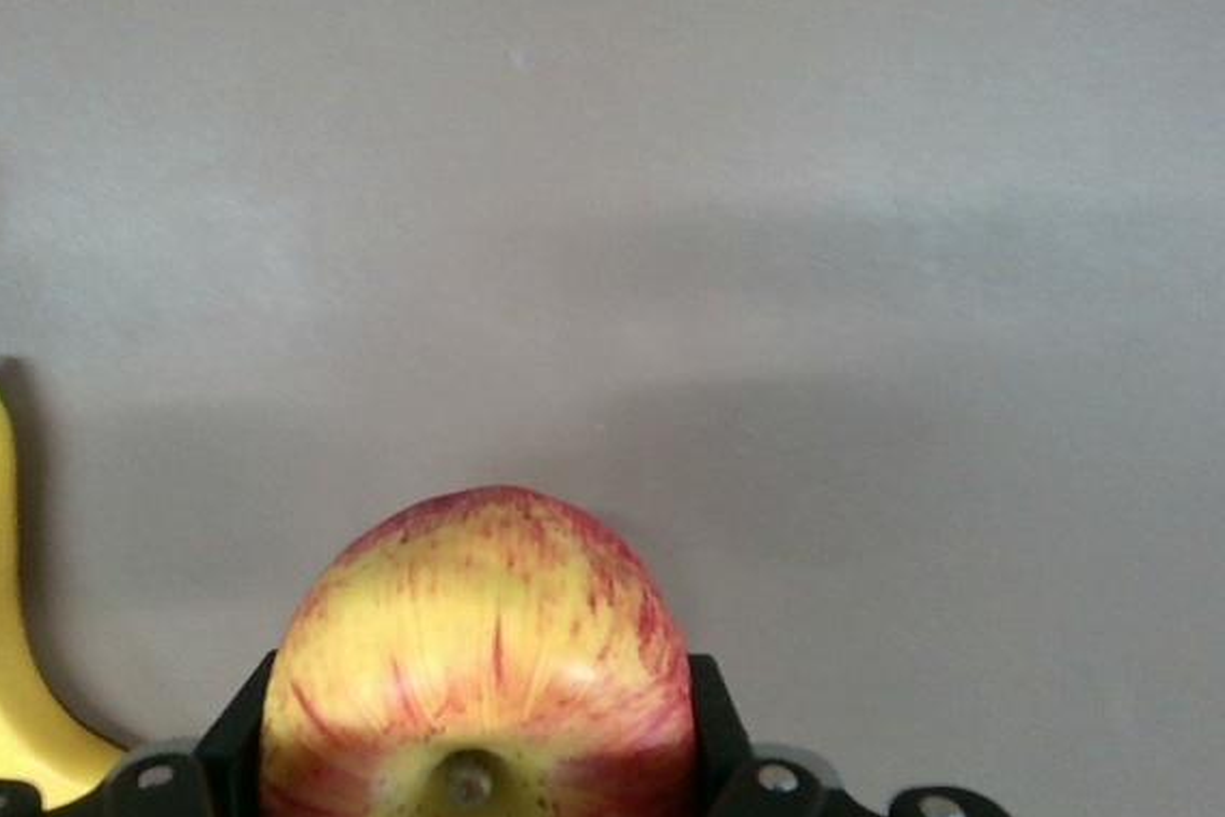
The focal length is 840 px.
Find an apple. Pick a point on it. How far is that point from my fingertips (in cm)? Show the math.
Where the fingertips would meet: at (489, 715), depth ≈ 16.4 cm
Apple: at (479, 708), depth ≈ 11.2 cm
Ahead = object depth - fingertip depth = 11.2 - 16.4 = -5.2 cm
Right of the fingertips ≈ 0.2 cm
Down from the fingertips ≈ -2.1 cm
Total distance = √(ahead² + right² + down²) = √((-5.2)² + 0.2² + (-2.1)²) = 5.6 cm
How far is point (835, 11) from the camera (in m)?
0.292
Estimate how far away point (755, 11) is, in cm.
29.1
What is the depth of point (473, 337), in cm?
30.6
